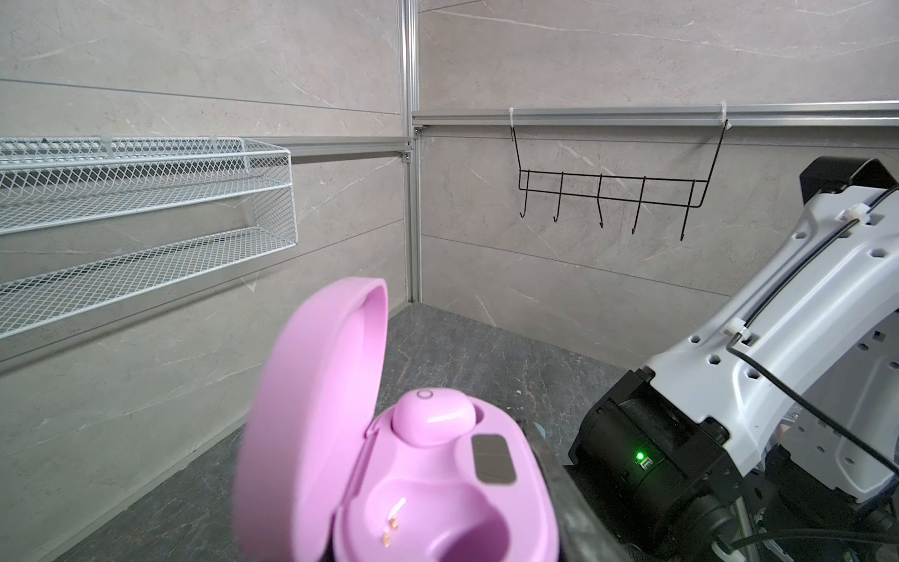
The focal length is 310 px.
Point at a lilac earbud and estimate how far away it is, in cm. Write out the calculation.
Location: (432, 412)
Endpoints: (392, 419), (475, 414)
Apparent size = √((475 - 392)² + (419 - 414)²) = 83 px
True size ≈ 2.1 cm
Depth = focal length · true size / apparent size = 310 · 2.1 / 83 = 7.8 cm
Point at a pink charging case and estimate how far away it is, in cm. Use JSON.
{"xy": [419, 484], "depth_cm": 6.5}
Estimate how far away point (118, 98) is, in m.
0.367
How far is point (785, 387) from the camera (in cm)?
16.7
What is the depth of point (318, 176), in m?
0.622
